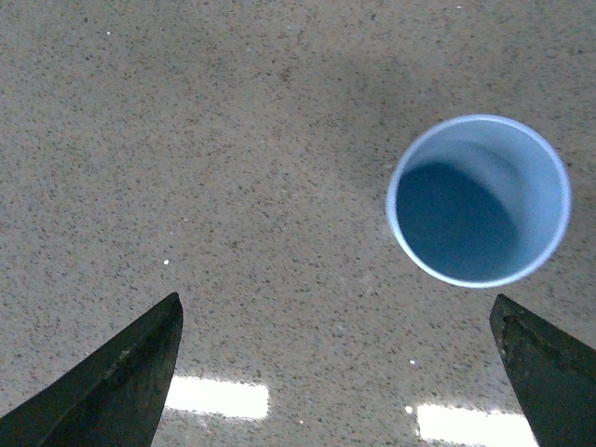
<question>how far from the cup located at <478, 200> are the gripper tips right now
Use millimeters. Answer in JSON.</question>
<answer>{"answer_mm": 194}</answer>
